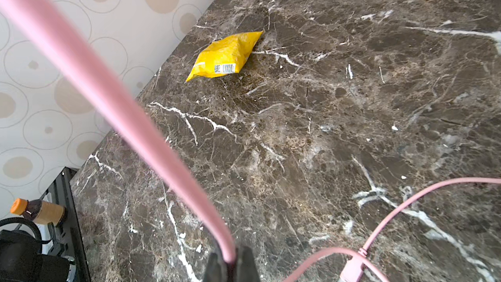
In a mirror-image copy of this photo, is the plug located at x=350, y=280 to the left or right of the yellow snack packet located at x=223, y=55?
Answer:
left
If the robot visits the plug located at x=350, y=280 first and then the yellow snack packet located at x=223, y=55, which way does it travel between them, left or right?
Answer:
left
